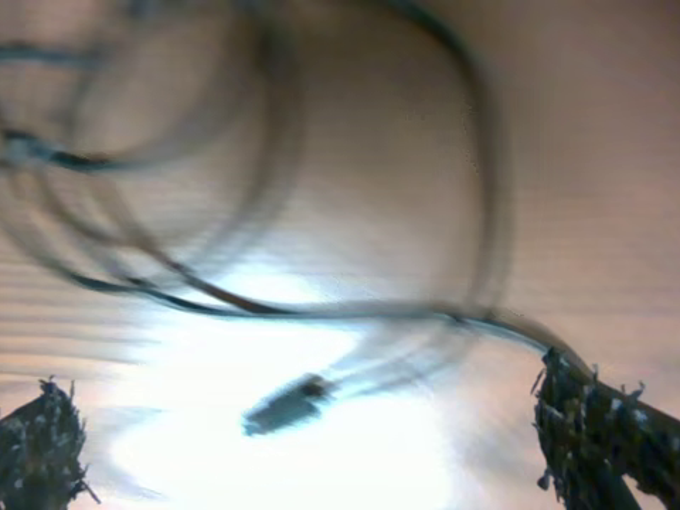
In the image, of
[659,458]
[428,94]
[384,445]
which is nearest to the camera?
[659,458]

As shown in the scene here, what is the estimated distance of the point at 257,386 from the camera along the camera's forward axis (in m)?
0.209

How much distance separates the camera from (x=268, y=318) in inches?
8.03

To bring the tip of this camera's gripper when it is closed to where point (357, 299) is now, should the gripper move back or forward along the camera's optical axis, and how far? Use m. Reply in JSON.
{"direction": "forward", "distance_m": 0.110}

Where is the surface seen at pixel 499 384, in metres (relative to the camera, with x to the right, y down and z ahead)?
(0.071, 0.058, 0.215)

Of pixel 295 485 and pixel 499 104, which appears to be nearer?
pixel 499 104

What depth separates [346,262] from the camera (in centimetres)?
20.2

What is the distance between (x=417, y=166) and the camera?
0.646ft

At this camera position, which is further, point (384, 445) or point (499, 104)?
point (384, 445)

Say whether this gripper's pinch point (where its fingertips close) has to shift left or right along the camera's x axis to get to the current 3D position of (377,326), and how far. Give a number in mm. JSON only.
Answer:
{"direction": "right", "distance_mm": 26}

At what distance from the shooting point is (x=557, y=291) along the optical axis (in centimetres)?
20.9

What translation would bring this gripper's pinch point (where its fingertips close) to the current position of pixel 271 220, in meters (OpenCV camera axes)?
(-0.020, -0.049, 0.102)

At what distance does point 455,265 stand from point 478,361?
0.046 meters

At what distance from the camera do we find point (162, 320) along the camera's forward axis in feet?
0.661

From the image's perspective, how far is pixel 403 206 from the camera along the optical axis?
199 mm

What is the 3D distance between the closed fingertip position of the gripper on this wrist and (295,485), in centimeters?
14.6

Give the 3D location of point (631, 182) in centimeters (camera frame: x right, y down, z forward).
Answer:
(12.0, -3.0, 20.3)

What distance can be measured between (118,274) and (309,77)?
0.119 metres

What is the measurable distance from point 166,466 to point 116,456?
0.025m

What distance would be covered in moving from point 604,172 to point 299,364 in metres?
0.153

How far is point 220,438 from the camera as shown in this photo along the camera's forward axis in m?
0.212

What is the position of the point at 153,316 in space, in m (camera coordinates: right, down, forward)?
(-0.085, 0.028, 0.201)

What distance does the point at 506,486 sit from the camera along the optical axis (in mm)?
224

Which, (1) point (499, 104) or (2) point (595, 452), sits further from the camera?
(1) point (499, 104)

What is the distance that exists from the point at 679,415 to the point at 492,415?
83 millimetres

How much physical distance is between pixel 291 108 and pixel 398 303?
96 millimetres

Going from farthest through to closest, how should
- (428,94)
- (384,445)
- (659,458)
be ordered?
(384,445) > (428,94) > (659,458)
